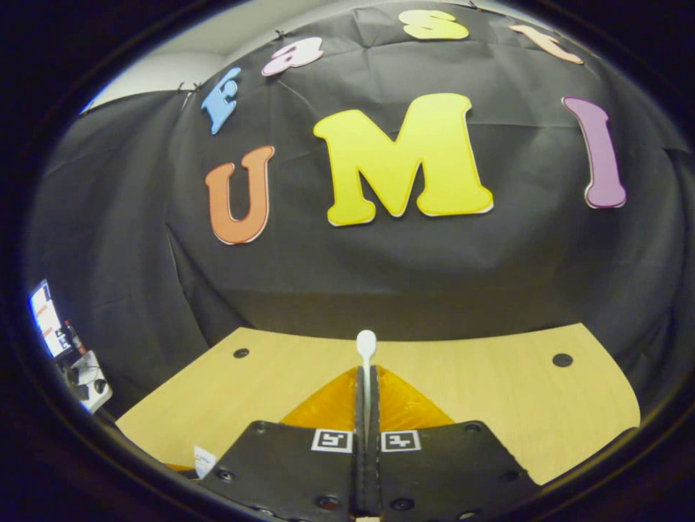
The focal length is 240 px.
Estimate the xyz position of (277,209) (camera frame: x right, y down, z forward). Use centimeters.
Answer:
(-18.4, -15.1, 57.6)

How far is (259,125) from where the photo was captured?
54.5 centimetres

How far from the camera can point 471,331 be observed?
1.576ft

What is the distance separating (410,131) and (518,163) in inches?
9.29

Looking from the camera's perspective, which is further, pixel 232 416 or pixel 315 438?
pixel 232 416

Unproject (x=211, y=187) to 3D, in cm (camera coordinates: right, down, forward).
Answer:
(-46.5, -28.0, 64.7)

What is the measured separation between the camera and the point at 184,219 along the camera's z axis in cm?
71.2

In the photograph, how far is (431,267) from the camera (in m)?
0.46

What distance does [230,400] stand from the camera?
1.237 ft

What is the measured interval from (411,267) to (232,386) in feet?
1.74

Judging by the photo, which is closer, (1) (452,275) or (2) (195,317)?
(1) (452,275)

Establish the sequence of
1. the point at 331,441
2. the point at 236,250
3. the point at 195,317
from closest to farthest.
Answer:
the point at 331,441 → the point at 236,250 → the point at 195,317

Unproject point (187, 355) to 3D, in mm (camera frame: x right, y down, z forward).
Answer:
(-596, 377, 629)

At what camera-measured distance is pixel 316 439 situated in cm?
6.0

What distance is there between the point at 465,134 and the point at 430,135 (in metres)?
0.07

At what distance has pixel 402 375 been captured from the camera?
1.395ft

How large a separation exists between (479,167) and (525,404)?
518 millimetres

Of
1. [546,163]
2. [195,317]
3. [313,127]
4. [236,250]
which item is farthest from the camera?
[195,317]

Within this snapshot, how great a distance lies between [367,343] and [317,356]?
0.46 m

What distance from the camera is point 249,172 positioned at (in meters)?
0.58

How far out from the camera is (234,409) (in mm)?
348

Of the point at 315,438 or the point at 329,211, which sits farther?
the point at 329,211

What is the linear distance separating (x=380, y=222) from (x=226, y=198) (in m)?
0.49
